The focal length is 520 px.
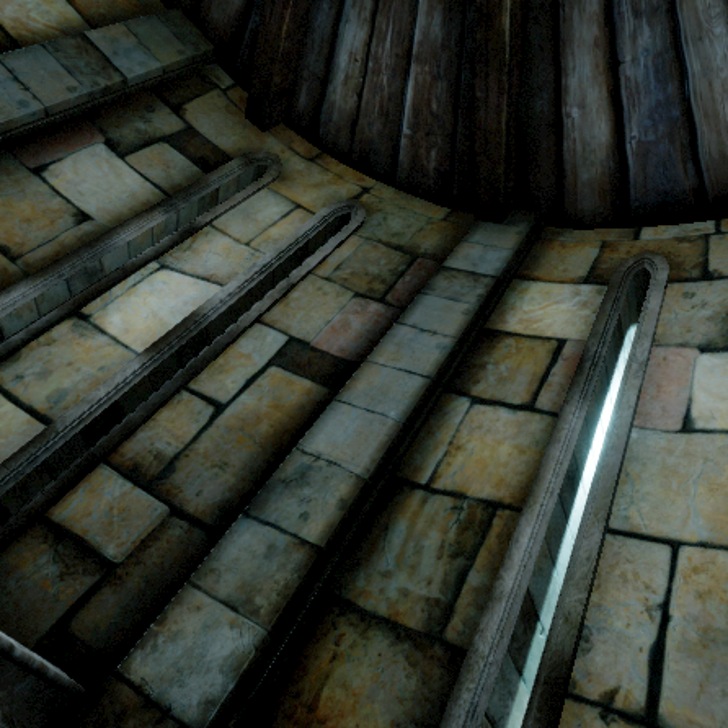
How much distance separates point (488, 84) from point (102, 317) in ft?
10.0

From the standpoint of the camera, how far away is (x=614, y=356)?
3129 mm

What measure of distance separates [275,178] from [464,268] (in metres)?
1.99

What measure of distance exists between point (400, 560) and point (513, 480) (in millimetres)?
650

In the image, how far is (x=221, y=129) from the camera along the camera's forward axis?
4.77 meters

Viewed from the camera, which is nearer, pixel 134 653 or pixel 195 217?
pixel 134 653

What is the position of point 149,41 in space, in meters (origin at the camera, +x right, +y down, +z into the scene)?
(-1.85, -2.83, 4.58)

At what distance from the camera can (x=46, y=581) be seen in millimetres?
2625

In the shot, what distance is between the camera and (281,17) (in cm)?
403

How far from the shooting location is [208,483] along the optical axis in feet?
9.56

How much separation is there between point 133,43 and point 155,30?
30cm

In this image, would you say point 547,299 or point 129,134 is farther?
point 129,134

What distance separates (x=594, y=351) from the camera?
294 centimetres

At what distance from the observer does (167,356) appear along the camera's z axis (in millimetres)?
3475

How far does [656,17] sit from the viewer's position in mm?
2922

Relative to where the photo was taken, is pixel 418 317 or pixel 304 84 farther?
pixel 304 84

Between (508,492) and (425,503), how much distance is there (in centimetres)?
41

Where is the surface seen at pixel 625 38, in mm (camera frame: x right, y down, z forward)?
(1710, -2131, 3083)

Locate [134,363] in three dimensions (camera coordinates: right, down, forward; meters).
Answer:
(-1.37, -0.02, 3.37)

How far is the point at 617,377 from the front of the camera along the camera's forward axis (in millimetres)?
3222

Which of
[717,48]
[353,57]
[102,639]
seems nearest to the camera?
[102,639]

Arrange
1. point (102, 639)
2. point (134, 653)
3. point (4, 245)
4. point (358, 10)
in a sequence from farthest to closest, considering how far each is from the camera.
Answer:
point (358, 10)
point (4, 245)
point (102, 639)
point (134, 653)

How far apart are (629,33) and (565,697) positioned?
3650 millimetres
